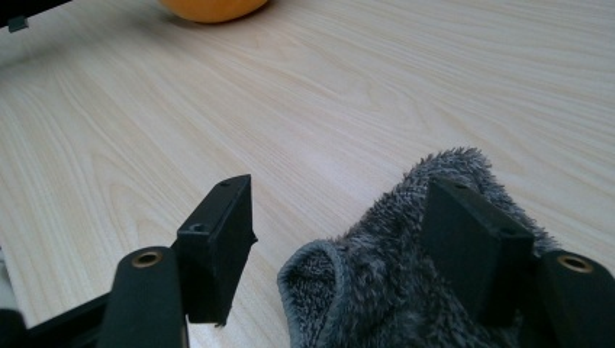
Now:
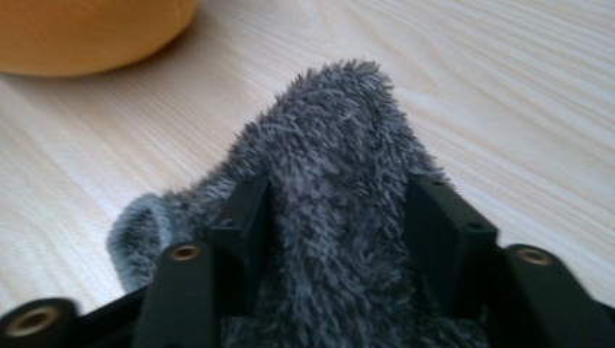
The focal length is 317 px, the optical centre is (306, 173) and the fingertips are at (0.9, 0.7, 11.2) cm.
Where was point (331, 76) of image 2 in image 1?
[446, 159]
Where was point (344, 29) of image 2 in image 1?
[438, 124]
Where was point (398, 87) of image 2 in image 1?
[493, 166]
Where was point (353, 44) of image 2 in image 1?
[446, 135]
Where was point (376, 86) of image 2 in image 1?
[480, 165]
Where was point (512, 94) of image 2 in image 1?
[596, 176]
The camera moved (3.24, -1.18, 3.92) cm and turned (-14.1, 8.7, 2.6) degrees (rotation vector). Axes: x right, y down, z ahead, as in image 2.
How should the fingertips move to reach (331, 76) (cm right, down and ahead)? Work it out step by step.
Match in image 1: (446, 159)
Lens distortion: small
Corrected for the turn = (446, 159) rotated by (14.1, -8.7, -2.6) degrees = (394, 76)
Shift in x = 394 - 331 = 63 px
Pixels from centre = 394 - 306 = 88 px
Depth = (focal length · move right - pixels from centre · move ahead) / shift = (317 · 3.24 - 88 · 3.92) / 63 = (1027.08 - 344.96) / 63 = 682.12 / 63 = 10.8 cm
Right of the camera = (x - centre x) · depth / focal length = (331 - 306) · 10.8 / 317 = 0.9 cm
Down from the camera = (y - centre y) · depth / focal length = (76 - 173) · 10.8 / 317 = -3.3 cm
Offset = (right, down, depth) - fingertips = (0.9, -3.3, 10.8) - (0.9, 0.7, 11.2) = (0.0, -4.0, -0.4) cm
Is that point where the fingertips would close? no
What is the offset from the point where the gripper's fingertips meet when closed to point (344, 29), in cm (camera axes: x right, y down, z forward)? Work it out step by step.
Match in image 1: (438, 124)
Lens distortion: small
Corrected for the turn = (438, 124) rotated by (14.1, -8.7, -2.6) degrees = (387, 39)
Shift in x = 387 - 344 = 43 px
Pixels from centre = 387 - 306 = 81 px
Depth = (focal length · move right - pixels from centre · move ahead) / shift = (317 · 3.24 - 81 · 3.92) / 43 = (1027.08 - 317.52) / 43 = 709.56 / 43 = 16.5 cm
Right of the camera = (x - centre x) · depth / focal length = (344 - 306) · 16.5 / 317 = 2.0 cm
Down from the camera = (y - centre y) · depth / focal length = (29 - 173) · 16.5 / 317 = -7.5 cm
Offset = (right, down, depth) - fingertips = (2.0, -7.5, 16.5) - (0.9, 0.7, 11.2) = (1.1, -8.2, 5.3) cm
Is that point where the fingertips would close? no
